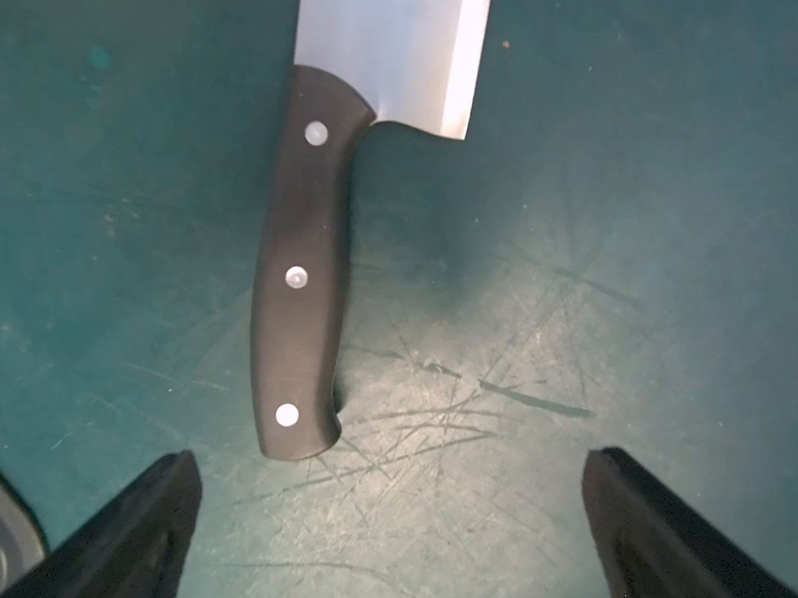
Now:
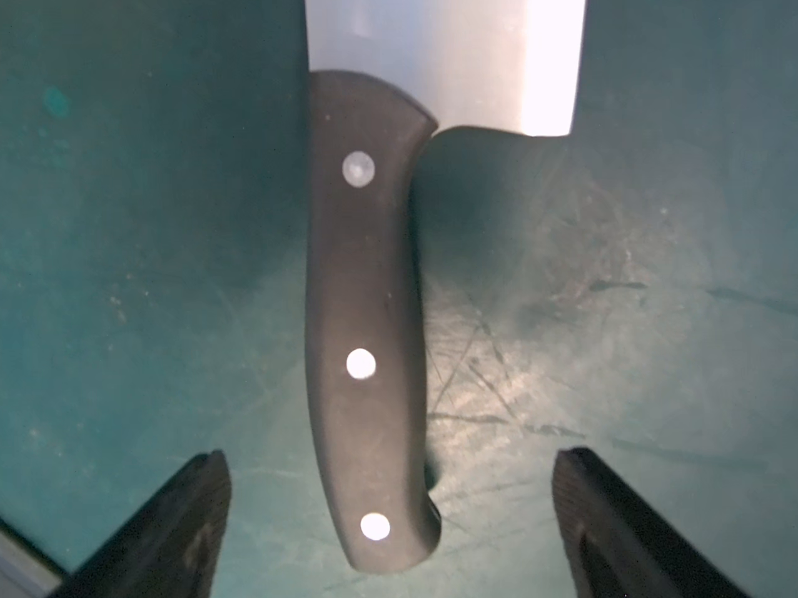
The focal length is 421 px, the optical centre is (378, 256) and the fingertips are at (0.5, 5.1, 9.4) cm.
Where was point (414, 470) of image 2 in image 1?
[325, 377]
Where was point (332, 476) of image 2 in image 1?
[259, 367]
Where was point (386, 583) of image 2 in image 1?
[289, 499]
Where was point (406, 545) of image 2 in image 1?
[309, 436]
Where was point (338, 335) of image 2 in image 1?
[283, 254]
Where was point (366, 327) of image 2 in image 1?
[305, 250]
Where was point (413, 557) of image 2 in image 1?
[314, 447]
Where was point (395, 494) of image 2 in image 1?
[307, 389]
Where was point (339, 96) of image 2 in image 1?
[311, 83]
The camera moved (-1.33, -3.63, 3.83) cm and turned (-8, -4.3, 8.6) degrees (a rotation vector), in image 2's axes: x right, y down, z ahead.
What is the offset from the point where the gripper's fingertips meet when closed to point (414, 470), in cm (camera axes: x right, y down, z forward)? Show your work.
Match in image 1: (325, 377)
Lens distortion: small
Without the rotation = (325, 377) rotated by (8, 4.3, -8.6) degrees = (372, 319)
Parallax in y = 319 - 470 = -151 px
Pixels from centre = 319 - 256 = 63 px
Depth = (focal length · move down - pixels from centre · move ahead) / parallax = (421 · (-3.63) - 63 · 3.83) / (-151) = (-1528.23 - 241.29) / (-151) = -1769.52 / (-151) = 11.7 cm
Right of the camera ≈ 1.0 cm
Down from the camera ≈ 5.6 cm
From the fingertips = (right, down, depth) - fingertips = (1.0, 5.6, 11.7) - (0.5, 5.1, 9.4) = (0.5, 0.5, 2.3) cm
Would the fingertips close on that exact spot? no
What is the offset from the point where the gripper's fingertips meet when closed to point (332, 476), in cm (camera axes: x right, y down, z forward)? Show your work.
Match in image 1: (259, 367)
Lens distortion: small
Without the rotation = (259, 367) rotated by (8, 4.3, -8.6) degrees = (308, 318)
Parallax in y = 318 - 476 = -158 px
Pixels from centre = 318 - 256 = 62 px
Depth = (focal length · move down - pixels from centre · move ahead) / parallax = (421 · (-3.63) - 62 · 3.83) / (-158) = (-1528.23 - 237.46) / (-158) = -1765.69 / (-158) = 11.2 cm
Right of the camera ≈ -1.2 cm
Down from the camera ≈ 5.5 cm
From the fingertips = (right, down, depth) - fingertips = (-1.2, 5.5, 11.2) - (0.5, 5.1, 9.4) = (-1.7, 0.4, 1.8) cm
Would the fingertips close on that exact spot? maybe
